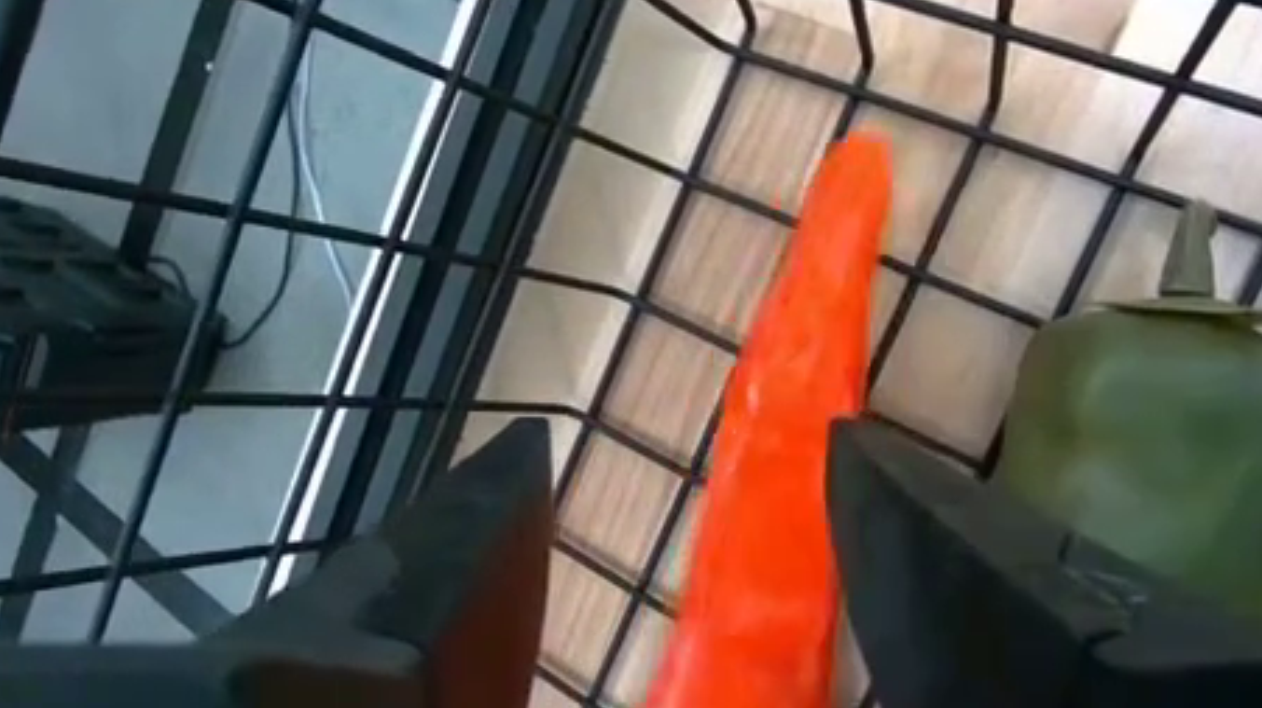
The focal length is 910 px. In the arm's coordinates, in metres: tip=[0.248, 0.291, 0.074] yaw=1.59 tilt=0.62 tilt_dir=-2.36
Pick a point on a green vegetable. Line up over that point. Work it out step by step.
Green vegetable: pixel (1162, 443)
Spot straight below the gripper: (789, 432)
Error right in the image ≈ 0.053 m
Error up in the image ≈ 0.000 m
Image right, in the arm's axes = (cos(yaw), sin(yaw)) = (cos(1.59), sin(1.59)) = (-0.019, 1.000)
Image up, in the arm's axes = (-sin(yaw), cos(yaw)) = (-1.000, -0.019)
Move = error right · image right + error up · image up = 0.053 · (-0.019, 1.000) + 0.000 · (-1.000, -0.019) = (-0.001, 0.053) m
New position = tip + move = (0.248, 0.291) + (-0.001, 0.053) = (0.247, 0.344) m
Distance to move = √((-0.001)² + 0.053²) = 0.053 m
Already lined up (within 0.02 m)? 0.053 ≥ 0.02, so no
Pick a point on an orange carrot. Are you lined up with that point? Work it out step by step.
Orange carrot: pixel (784, 457)
Spot straight below the gripper: (789, 432)
Error right in the image ≈ 0.000 m
Error up in the image ≈ -0.004 m
Image right, in the arm's axes = (cos(yaw), sin(yaw)) = (cos(1.59), sin(1.59)) = (-0.019, 1.000)
Image up, in the arm's axes = (-sin(yaw), cos(yaw)) = (-1.000, -0.019)
Move = error right · image right + error up · image up = 0.000 · (-0.019, 1.000) + (-0.004) · (-1.000, -0.019) = (0.004, 0.000) m
New position = tip + move = (0.248, 0.291) + (0.004, 0.000) = (0.252, 0.291) m
Distance to move = √(0.004² + 0.000²) = 0.004 m
Lined up (within 0.02 m)? 0.004 < 0.02, so yes
